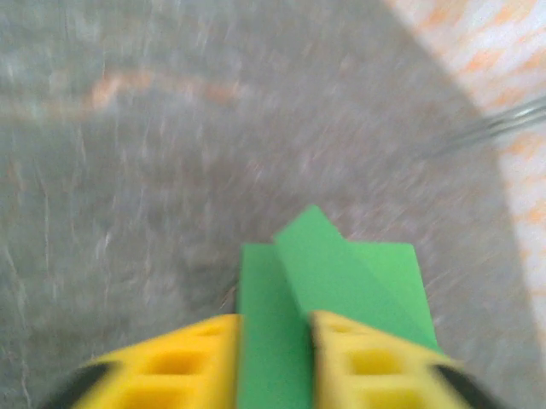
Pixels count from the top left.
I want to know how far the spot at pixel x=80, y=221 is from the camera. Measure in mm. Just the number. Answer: 126
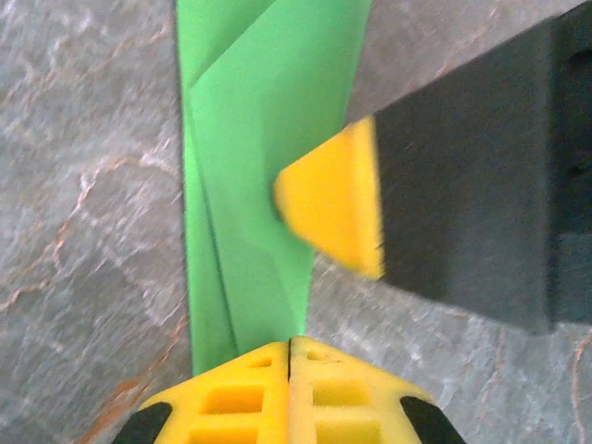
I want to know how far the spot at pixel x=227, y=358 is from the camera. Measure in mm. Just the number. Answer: 95
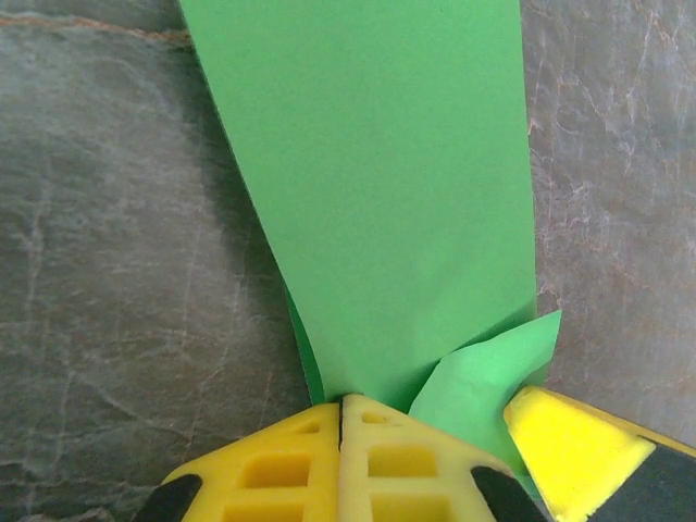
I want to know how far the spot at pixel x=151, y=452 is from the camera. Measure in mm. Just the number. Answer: 78
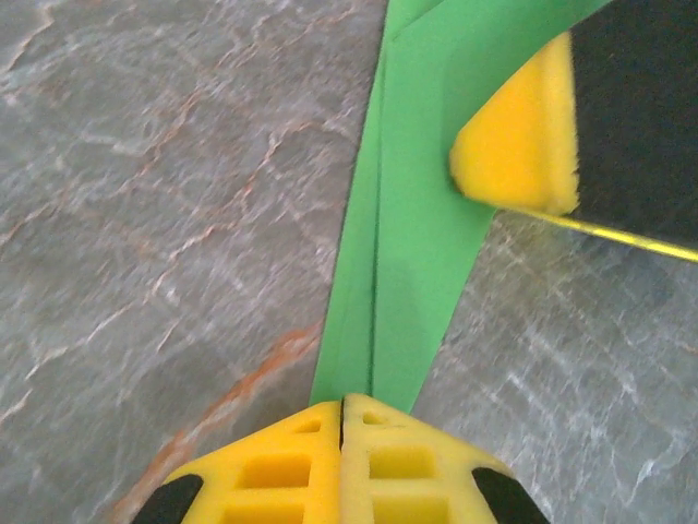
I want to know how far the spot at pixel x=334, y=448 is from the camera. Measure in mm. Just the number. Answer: 70
